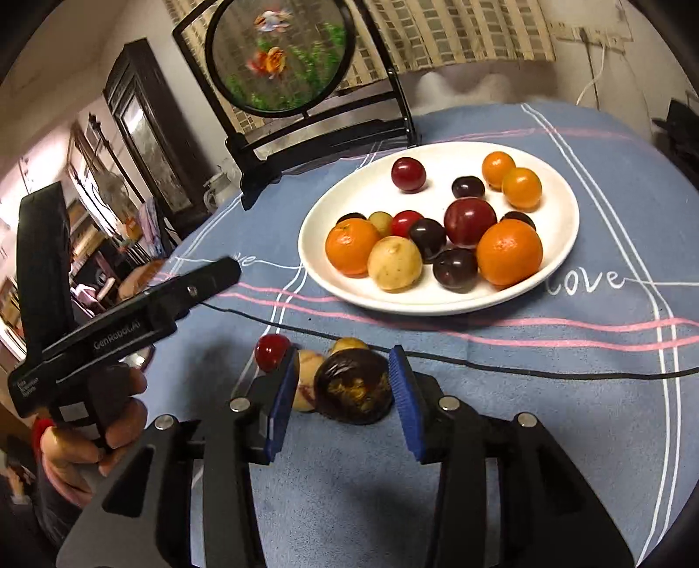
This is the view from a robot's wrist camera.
[INFO] viewer distance to the spot at (378, 337): 18.1 centimetres
[INFO] viewer distance to the spot at (381, 410): 13.4 centimetres
[INFO] viewer distance to the spot at (479, 372): 13.1 centimetres
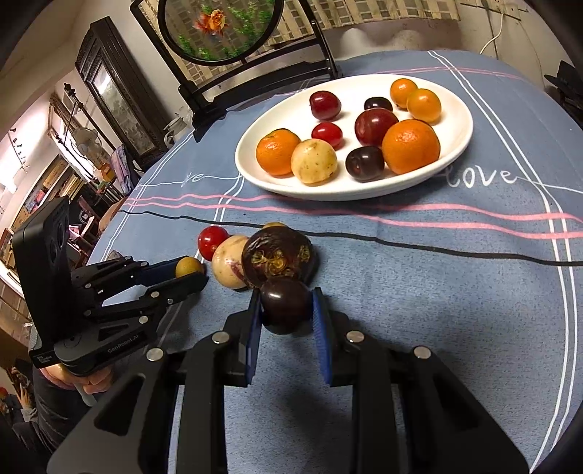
[INFO] viewer distance to the spot at (143, 252): 26.7 centimetres
[INFO] viewer distance to the spot at (341, 272): 13.7 centimetres
[INFO] viewer distance to the spot at (429, 134): 11.6 centimetres
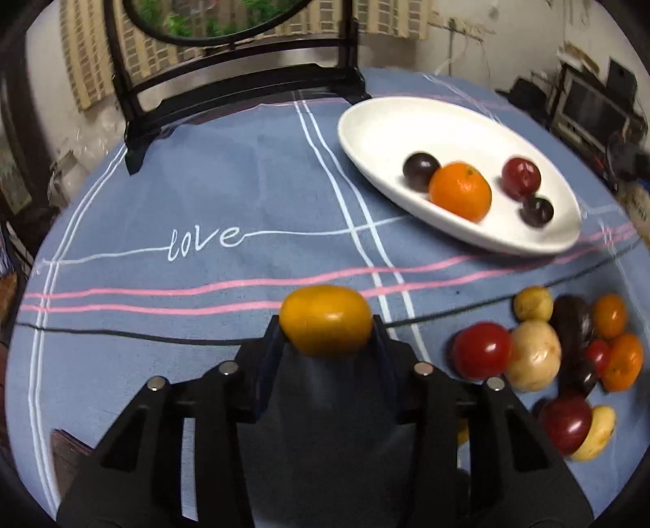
[INFO] viewer distance to the spot at (263, 287): 14.0 centimetres
[INFO] viewer distance to the spot at (288, 399): 10.5 centimetres
[INFO] viewer distance to the spot at (359, 469): 8.3 centimetres
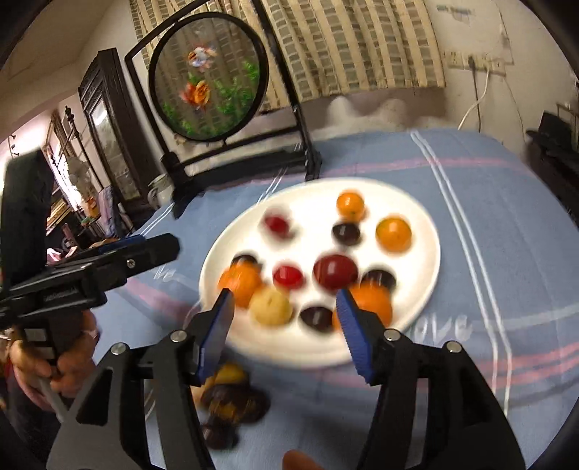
[INFO] viewer distance to the spot at (361, 107): 83.6 centimetres
[INFO] viewer distance to the spot at (376, 383): 6.3 centimetres
[INFO] viewer distance to the spot at (179, 286): 28.3 centimetres
